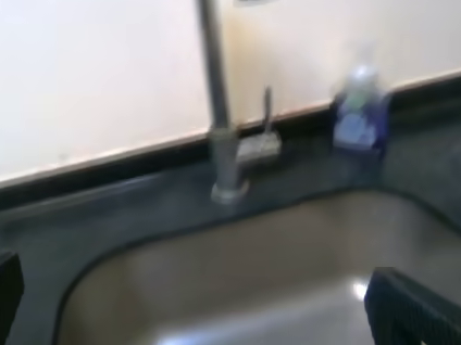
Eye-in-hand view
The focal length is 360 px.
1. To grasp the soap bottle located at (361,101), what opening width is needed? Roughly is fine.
70mm wide.
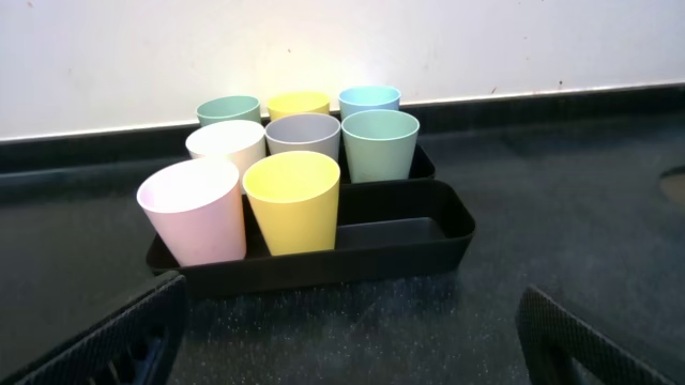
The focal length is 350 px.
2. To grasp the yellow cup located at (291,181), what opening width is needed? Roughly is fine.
66mm wide.
